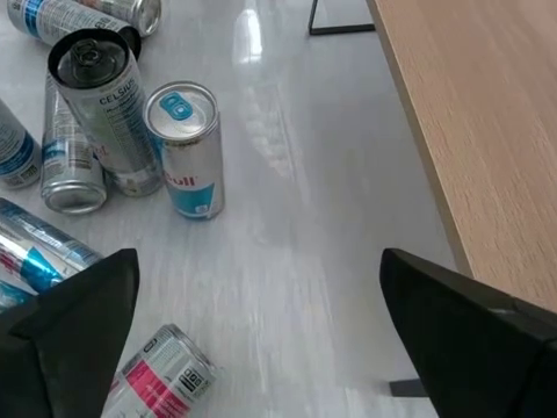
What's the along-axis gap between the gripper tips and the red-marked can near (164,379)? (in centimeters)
9.9 centimeters
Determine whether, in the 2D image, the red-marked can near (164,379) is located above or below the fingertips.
Below
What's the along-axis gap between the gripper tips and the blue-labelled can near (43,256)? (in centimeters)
17.1 centimeters
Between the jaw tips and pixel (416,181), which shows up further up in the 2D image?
Pixel (416,181)
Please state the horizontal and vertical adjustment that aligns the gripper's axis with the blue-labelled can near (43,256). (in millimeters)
Left 157 millimeters, down 86 millimeters
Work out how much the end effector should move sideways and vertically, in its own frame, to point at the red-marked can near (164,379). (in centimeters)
Left 5.2 centimeters, down 14.1 centimeters
